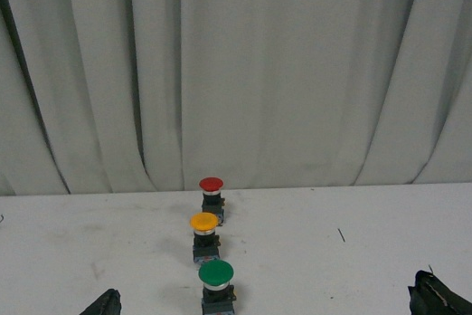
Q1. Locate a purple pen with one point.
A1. No purple pen in this image.

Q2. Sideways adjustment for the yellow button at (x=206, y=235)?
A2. 1.2 inches left.

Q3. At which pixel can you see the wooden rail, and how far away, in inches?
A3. Not in the image.

